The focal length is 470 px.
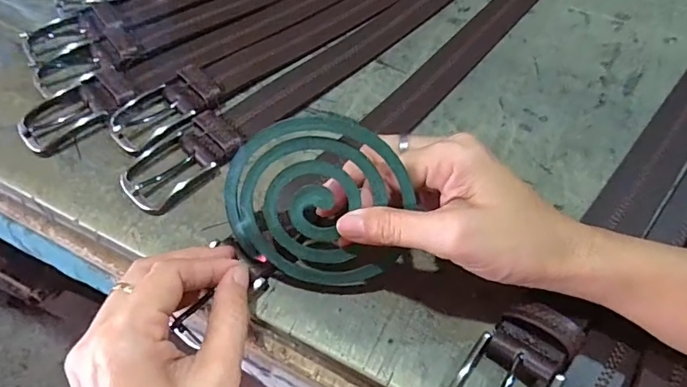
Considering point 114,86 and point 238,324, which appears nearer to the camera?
point 238,324

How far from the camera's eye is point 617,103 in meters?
0.36

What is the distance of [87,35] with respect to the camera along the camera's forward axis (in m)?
0.39

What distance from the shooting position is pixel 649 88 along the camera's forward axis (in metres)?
0.37

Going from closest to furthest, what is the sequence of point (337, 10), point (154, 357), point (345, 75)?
point (154, 357) < point (345, 75) < point (337, 10)

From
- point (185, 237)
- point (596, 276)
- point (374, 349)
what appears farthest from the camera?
point (185, 237)

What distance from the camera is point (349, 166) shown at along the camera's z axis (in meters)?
0.24

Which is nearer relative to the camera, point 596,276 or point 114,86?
point 596,276

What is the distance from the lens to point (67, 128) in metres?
0.34

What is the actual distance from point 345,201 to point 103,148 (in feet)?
0.64

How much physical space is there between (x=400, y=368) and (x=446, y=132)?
0.18 meters

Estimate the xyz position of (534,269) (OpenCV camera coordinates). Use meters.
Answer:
(0.088, 0.035, 0.215)

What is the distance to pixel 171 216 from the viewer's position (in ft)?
0.98

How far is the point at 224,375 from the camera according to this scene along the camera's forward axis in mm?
202

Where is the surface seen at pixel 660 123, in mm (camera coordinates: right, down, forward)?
(239, -53, 351)

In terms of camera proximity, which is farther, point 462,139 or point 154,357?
point 462,139

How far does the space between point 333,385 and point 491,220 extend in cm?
13.2

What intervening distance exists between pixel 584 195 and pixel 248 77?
0.26 m

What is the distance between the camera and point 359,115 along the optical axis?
13.83 inches

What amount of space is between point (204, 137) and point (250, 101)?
0.05 metres

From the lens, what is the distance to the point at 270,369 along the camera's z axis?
11.37 inches

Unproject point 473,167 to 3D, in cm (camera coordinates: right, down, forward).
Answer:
(6.1, -1.2, 22.0)

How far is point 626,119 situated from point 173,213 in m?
0.33
